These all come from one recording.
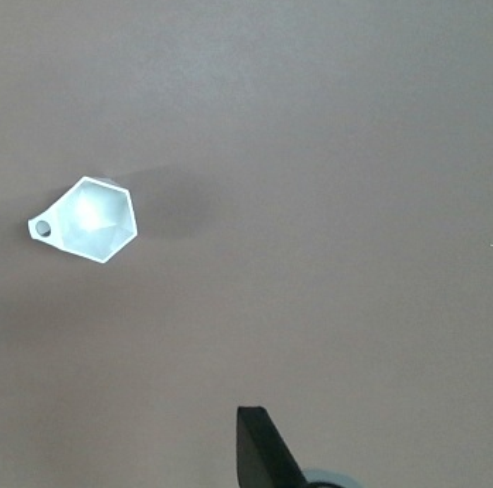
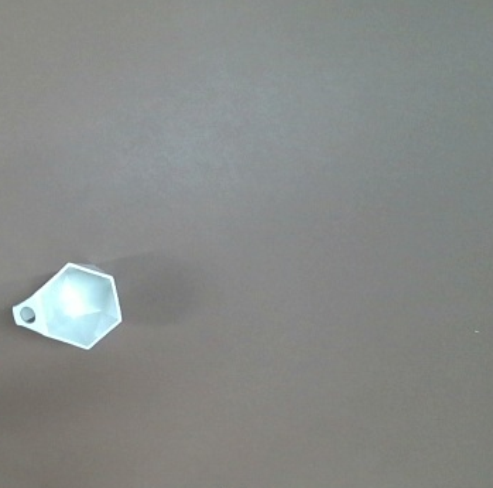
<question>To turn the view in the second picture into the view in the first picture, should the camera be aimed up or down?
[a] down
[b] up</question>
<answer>a</answer>
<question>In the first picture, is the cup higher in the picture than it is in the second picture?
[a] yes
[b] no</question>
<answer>a</answer>
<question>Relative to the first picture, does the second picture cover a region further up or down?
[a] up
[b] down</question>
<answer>a</answer>
